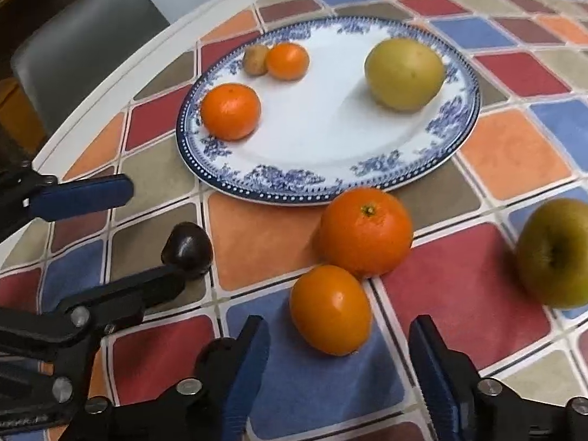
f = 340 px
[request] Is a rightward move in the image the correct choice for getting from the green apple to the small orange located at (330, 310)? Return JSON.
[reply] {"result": "no"}
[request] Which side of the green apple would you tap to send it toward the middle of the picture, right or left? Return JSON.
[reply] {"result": "right"}
